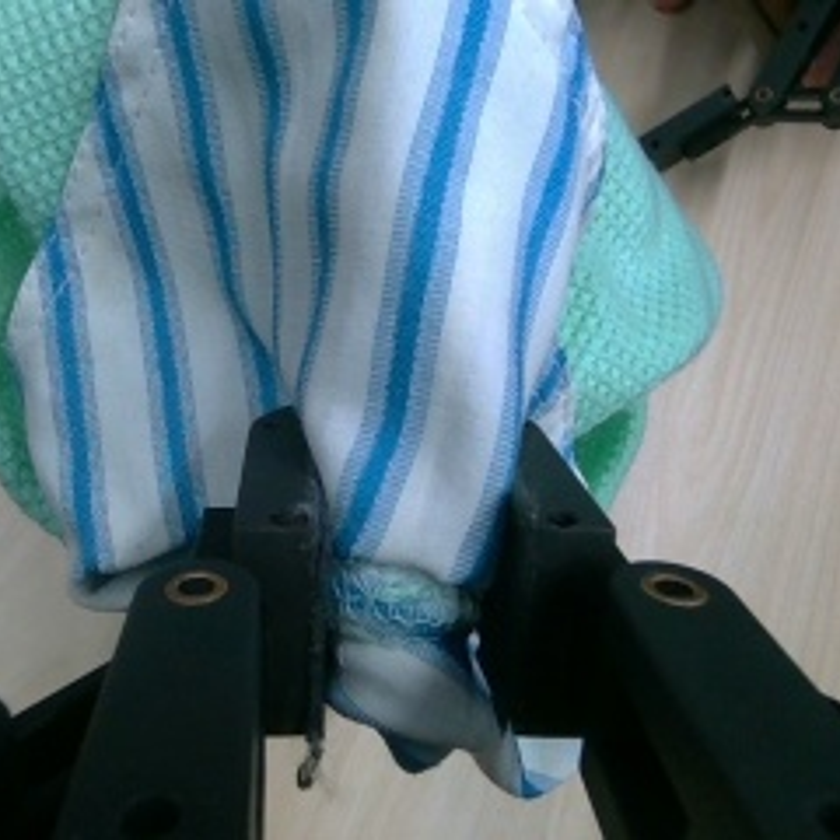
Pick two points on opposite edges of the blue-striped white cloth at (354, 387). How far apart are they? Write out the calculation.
Physical size ≈ 6.9 cm
Opposite edges: (23, 371), (568, 398)
Size in pixels = √((568 - 23)² + (398 - 371)²) = 546 px
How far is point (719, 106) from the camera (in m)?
0.264
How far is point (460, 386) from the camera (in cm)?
7.8
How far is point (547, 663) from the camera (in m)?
0.078
